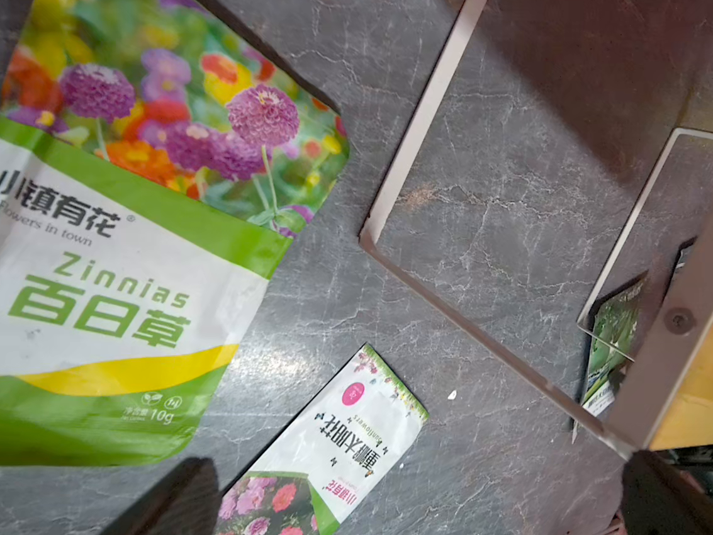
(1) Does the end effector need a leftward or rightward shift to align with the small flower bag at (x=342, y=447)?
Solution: The answer is left.
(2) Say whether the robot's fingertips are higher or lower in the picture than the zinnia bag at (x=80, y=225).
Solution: In the picture, the robot's fingertips appear lower than the zinnia bag at (x=80, y=225).
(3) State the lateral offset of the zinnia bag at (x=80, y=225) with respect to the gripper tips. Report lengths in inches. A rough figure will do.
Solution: Roughly 5 in left.
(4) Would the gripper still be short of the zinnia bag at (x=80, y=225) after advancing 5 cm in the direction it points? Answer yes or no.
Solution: Yes
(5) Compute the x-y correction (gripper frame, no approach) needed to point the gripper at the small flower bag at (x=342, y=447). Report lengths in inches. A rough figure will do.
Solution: It's 2 in left and 6 in down in the gripper's frame.
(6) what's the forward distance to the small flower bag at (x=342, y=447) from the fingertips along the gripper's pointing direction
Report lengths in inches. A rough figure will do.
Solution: Looks like 5 in.
